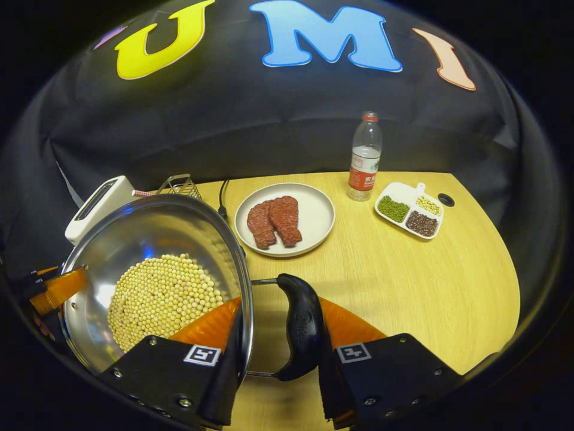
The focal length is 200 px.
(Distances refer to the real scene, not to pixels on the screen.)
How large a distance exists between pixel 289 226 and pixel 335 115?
0.329 m

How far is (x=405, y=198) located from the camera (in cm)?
39.6

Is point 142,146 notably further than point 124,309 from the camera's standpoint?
Yes

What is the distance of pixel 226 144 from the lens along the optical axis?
465 mm

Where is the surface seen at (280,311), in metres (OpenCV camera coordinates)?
(-0.009, 0.170, 0.266)

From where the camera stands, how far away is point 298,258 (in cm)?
34.4

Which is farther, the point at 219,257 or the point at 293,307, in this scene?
the point at 219,257

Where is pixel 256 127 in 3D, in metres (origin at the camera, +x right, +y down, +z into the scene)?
(-0.074, -0.253, 0.436)

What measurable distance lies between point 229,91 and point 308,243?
42.8 centimetres

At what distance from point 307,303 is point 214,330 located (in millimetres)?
56

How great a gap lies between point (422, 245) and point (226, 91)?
0.575m

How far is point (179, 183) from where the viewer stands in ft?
1.646

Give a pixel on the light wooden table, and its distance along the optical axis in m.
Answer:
(417, 281), 0.262 m

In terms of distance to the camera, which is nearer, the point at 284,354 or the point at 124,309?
the point at 124,309

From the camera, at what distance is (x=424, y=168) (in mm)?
486

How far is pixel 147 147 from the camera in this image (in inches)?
16.59

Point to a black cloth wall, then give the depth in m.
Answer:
(261, 126), 0.433 m

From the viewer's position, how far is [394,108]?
14.24 inches

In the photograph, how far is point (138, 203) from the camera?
174mm
